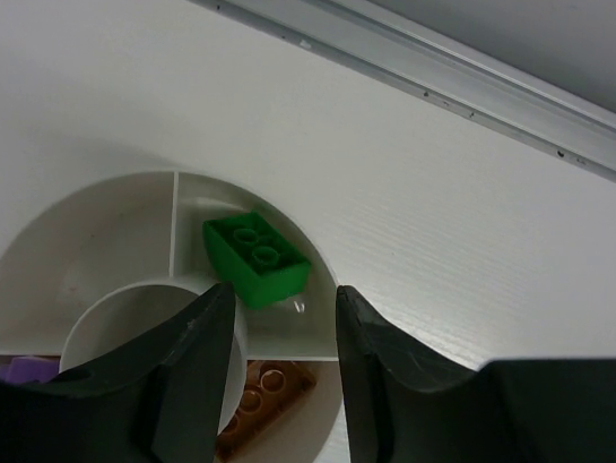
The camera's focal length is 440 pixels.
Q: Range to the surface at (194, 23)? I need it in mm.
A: 272 millimetres
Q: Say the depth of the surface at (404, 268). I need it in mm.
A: 277 millimetres
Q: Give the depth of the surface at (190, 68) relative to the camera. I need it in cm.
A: 26.9 centimetres
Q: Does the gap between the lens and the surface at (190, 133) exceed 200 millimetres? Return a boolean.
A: true
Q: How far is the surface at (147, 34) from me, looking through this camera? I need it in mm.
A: 268 millimetres
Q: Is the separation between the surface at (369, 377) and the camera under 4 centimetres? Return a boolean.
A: false
